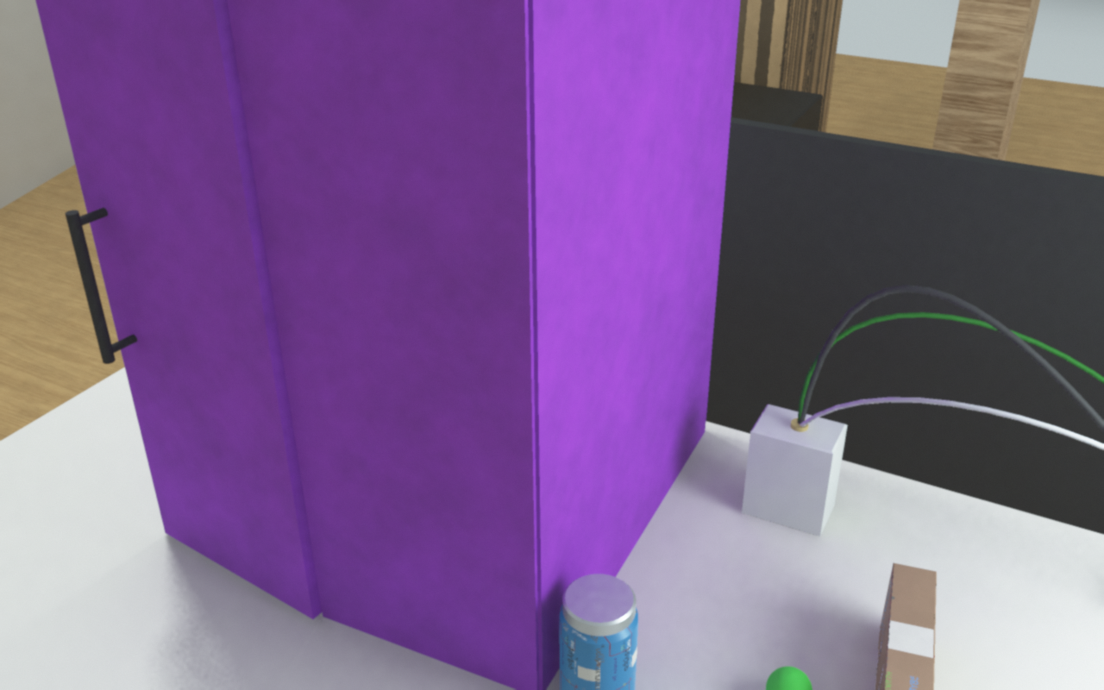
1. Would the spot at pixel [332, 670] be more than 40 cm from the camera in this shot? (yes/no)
Yes
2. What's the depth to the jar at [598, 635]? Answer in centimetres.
86.9
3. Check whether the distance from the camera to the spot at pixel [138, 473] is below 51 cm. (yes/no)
No
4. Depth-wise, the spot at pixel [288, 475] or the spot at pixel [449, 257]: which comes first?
spot at pixel [449, 257]
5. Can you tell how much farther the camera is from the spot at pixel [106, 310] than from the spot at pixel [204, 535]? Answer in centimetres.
193.1
